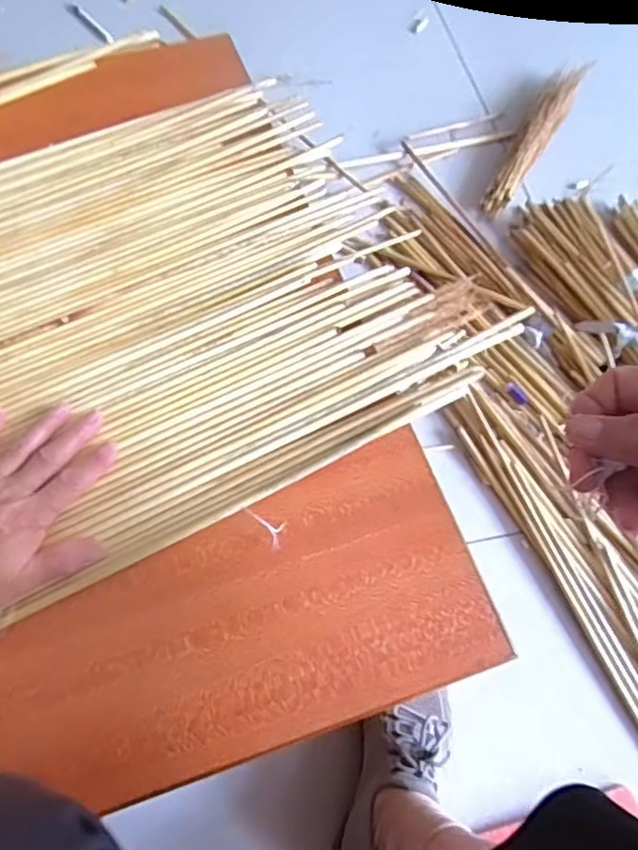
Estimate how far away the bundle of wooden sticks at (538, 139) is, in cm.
90.2
